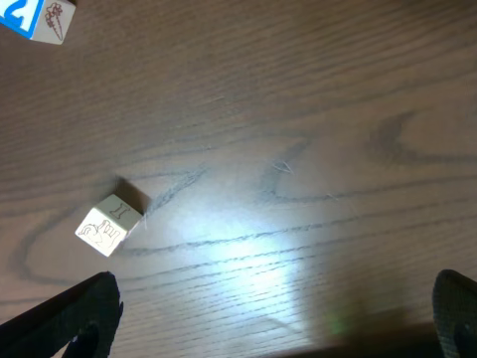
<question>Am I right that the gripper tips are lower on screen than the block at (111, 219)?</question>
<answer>yes</answer>
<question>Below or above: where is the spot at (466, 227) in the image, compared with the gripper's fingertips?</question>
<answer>above</answer>
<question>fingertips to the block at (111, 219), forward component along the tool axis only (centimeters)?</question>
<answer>13.0</answer>
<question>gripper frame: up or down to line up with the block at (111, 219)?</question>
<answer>down</answer>
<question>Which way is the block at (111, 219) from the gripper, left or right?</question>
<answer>left</answer>
